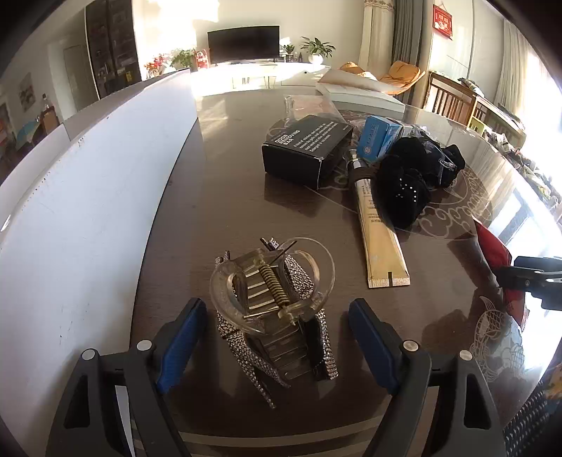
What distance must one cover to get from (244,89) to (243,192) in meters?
2.600

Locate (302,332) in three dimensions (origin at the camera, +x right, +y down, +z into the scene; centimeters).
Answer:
(1.2, 4.1, 9.2)

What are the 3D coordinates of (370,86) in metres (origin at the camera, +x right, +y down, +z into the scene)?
(0.240, -0.392, 0.398)

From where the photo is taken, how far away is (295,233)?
15.6cm

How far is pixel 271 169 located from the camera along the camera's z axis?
193 mm

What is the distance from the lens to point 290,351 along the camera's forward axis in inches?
3.62

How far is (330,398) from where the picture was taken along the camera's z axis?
88 mm

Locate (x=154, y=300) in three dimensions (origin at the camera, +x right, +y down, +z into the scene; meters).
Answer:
(-0.080, 0.038, 0.124)

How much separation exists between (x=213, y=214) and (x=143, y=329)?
0.103m

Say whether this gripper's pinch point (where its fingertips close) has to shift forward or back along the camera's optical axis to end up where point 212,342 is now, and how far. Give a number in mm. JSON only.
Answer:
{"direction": "back", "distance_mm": 22}

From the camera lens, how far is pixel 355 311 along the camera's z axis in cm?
10.4

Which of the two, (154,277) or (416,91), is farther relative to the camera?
(416,91)

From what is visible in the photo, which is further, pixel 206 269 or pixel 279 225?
pixel 279 225

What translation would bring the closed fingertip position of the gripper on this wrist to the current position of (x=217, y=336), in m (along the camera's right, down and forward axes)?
(-0.032, 0.019, -0.020)

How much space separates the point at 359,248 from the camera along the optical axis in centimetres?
14.7

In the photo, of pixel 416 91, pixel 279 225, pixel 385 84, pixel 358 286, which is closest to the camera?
pixel 358 286

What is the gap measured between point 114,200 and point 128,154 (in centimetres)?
4.0

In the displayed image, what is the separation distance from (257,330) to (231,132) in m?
0.276

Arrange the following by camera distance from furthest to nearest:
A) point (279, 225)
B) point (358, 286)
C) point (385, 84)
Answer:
point (385, 84) → point (279, 225) → point (358, 286)

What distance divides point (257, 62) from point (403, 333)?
2.920 metres

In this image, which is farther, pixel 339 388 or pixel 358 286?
pixel 358 286

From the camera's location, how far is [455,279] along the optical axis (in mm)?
126

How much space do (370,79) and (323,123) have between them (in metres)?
0.349

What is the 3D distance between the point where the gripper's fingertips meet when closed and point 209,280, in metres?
0.043

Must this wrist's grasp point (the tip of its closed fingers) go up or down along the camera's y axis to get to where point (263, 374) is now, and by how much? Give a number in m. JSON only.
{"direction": "down", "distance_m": 0.034}

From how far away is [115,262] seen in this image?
106 mm

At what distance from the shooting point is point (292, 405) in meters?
0.087
